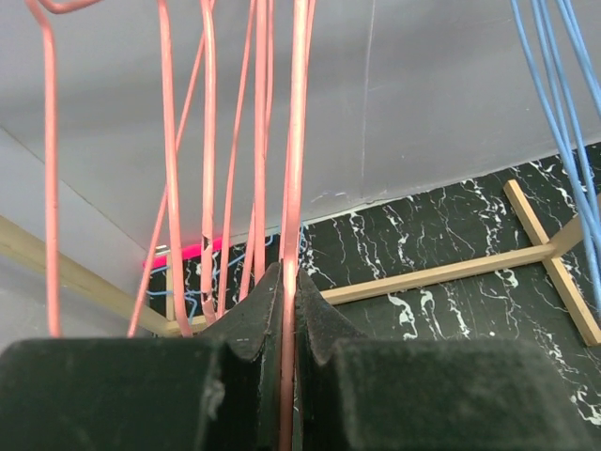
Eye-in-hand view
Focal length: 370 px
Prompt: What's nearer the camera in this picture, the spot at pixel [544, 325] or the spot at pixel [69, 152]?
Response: the spot at pixel [69, 152]

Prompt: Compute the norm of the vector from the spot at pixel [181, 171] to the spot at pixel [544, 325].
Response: 22.2 inches

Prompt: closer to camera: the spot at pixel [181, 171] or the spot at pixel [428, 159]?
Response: the spot at pixel [181, 171]

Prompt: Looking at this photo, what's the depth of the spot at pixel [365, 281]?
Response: 23.2 inches

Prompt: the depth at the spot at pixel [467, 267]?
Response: 21.1 inches

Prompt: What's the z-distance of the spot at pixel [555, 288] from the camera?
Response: 21.4 inches

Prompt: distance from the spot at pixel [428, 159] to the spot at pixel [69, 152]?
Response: 20.4 inches

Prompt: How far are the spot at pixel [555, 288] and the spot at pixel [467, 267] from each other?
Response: 5.6 inches

